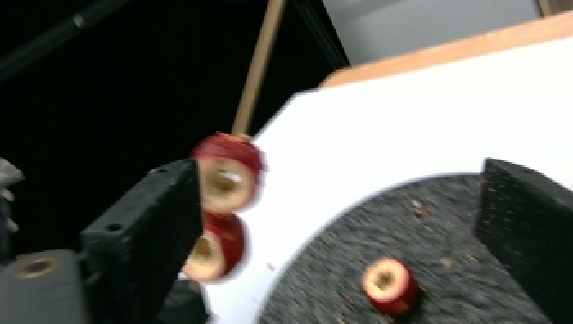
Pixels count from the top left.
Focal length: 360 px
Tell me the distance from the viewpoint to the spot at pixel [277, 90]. About 158.2 centimeters.
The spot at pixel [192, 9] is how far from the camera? About 135.9 centimeters.
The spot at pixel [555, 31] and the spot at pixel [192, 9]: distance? About 128.4 centimeters.
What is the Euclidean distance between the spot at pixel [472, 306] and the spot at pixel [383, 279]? About 4.7 centimeters.
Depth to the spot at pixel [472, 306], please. About 17.4 centimeters.
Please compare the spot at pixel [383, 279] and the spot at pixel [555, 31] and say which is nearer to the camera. The spot at pixel [383, 279].
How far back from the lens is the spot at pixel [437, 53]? About 45.9 centimeters.
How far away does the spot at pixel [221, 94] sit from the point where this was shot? About 144.9 centimeters.
